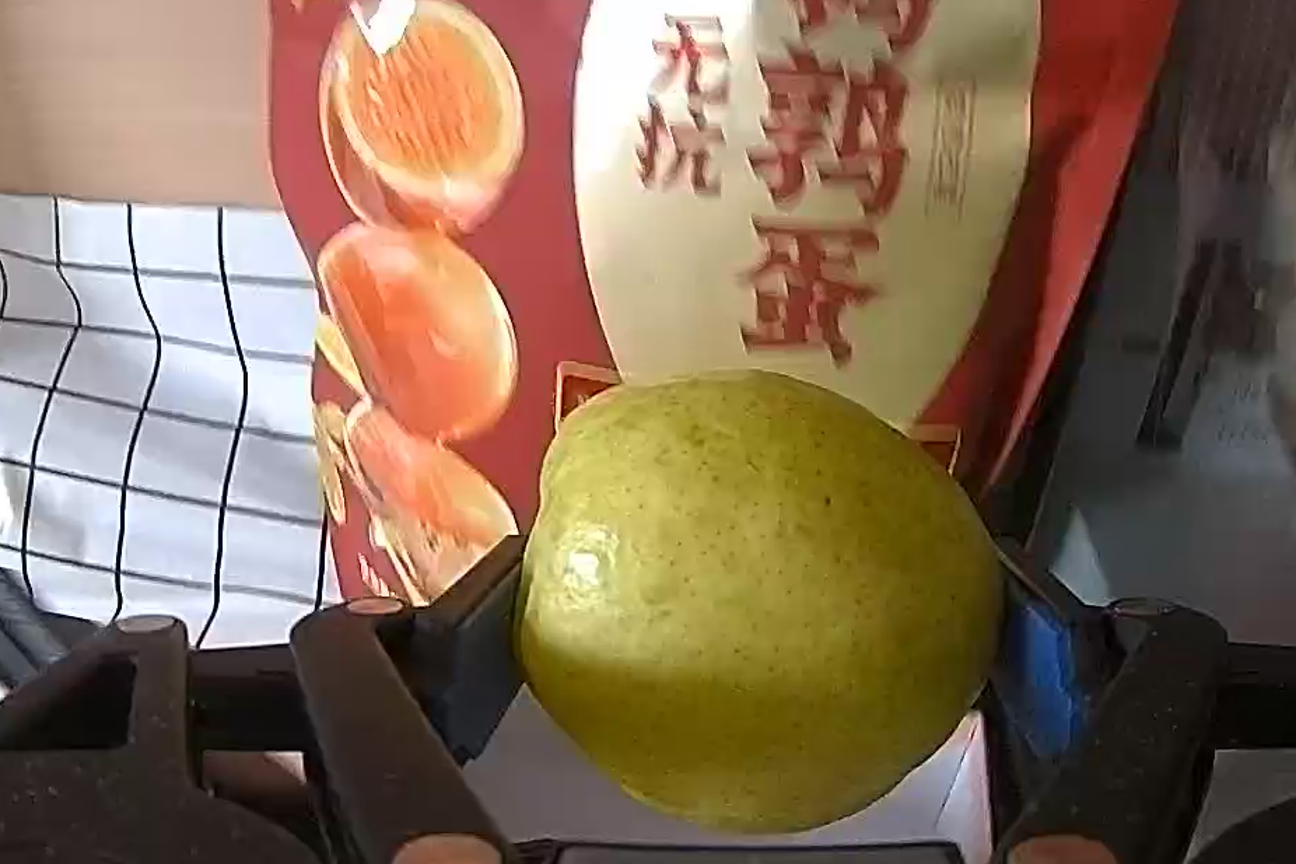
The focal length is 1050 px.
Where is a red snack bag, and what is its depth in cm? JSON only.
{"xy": [676, 44], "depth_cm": 26.0}
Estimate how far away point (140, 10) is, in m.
0.359
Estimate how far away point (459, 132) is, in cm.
28.3
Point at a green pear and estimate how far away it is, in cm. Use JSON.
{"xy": [762, 593], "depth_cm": 10.1}
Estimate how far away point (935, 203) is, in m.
0.267
